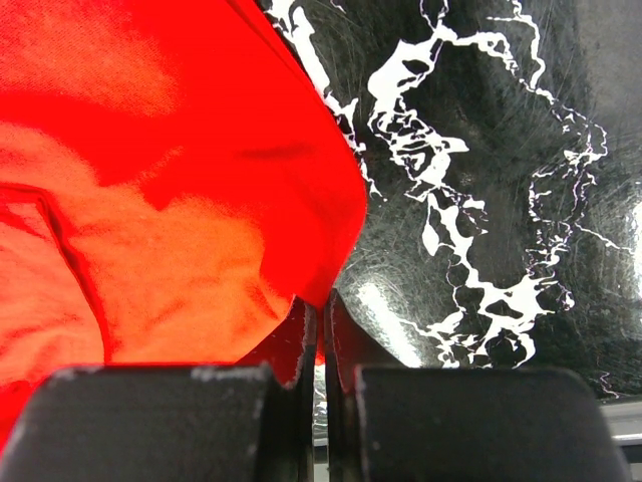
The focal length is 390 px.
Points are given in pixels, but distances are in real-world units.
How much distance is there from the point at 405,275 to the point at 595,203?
7.8 centimetres

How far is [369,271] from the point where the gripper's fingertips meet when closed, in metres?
0.04

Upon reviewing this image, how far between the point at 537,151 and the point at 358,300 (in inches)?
3.96

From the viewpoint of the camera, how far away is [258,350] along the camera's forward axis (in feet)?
0.29

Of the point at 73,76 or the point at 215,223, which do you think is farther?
the point at 215,223

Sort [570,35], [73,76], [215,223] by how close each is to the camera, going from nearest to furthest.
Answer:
[570,35]
[73,76]
[215,223]

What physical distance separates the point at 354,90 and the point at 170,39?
6.1 centimetres

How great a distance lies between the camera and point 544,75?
4.72 inches

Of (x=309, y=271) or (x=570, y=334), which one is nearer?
(x=309, y=271)

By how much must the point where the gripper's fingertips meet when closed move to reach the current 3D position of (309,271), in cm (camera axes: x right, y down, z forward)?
(-0.4, -0.9, 0.6)

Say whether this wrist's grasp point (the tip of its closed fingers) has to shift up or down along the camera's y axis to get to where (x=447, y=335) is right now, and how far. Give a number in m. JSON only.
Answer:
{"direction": "down", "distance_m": 0.027}

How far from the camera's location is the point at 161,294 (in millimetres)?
208

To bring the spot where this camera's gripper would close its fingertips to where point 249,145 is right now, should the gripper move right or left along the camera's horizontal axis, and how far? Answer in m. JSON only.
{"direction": "left", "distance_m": 0.026}

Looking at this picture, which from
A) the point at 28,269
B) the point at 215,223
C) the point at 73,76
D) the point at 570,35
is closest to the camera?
the point at 570,35

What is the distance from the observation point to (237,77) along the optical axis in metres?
0.13

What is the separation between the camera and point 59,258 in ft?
0.64

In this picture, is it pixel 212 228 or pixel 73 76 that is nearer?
pixel 73 76

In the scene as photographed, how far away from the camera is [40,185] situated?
0.553ft

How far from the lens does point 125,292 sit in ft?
0.69

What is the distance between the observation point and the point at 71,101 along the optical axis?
5.63 inches

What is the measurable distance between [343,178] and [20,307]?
8.15 inches

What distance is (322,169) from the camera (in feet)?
0.48

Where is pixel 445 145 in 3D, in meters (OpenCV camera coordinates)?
(0.042, -0.035, 0.138)

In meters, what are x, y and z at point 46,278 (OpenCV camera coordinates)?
(-0.149, 0.018, 0.208)

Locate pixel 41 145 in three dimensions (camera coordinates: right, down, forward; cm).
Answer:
(-11.3, -4.0, 15.5)

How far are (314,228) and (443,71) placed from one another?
73 millimetres

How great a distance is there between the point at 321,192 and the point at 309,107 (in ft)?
0.10
